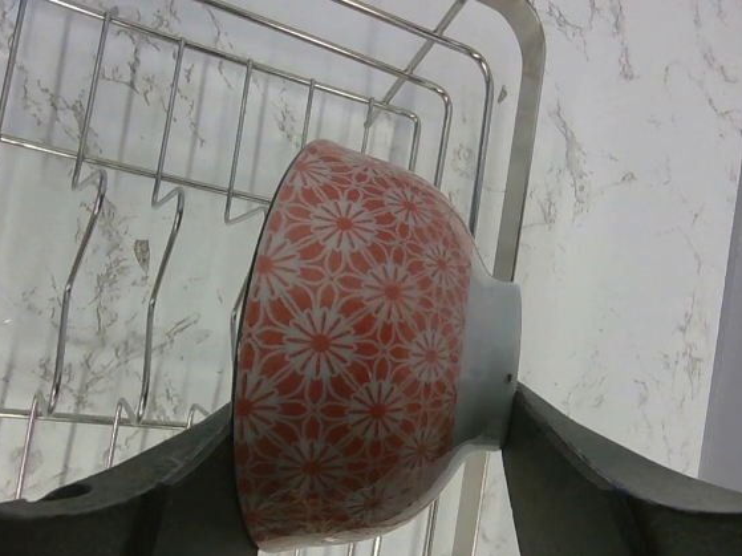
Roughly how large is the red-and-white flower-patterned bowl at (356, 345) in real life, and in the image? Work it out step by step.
Real size ≈ 8.5 cm
Opposite edges: (365, 537), (389, 163)
Size in pixels = √((389 − 365)² + (537 − 163)²) = 375 px
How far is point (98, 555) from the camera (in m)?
0.058
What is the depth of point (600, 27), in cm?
34.9
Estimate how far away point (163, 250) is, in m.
0.251
